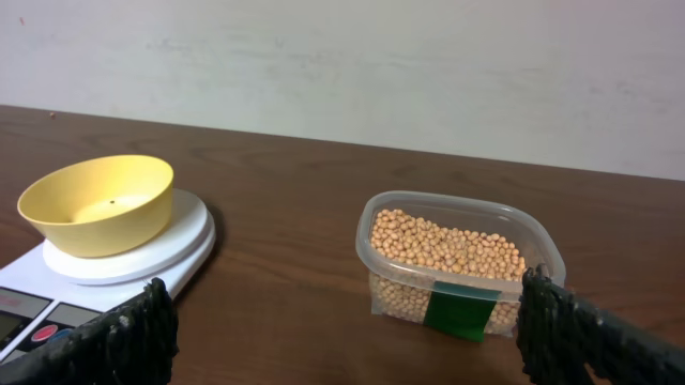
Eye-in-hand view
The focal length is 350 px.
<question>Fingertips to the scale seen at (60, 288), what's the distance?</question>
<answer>I'd put it at 29.5 cm.</answer>
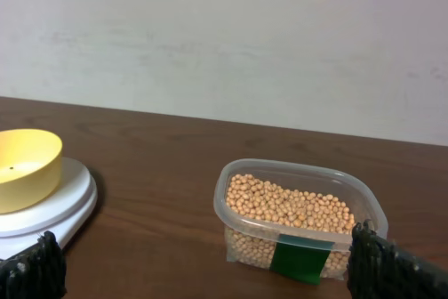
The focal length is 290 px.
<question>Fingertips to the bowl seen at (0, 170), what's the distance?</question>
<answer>I'd put it at 33.6 cm.</answer>
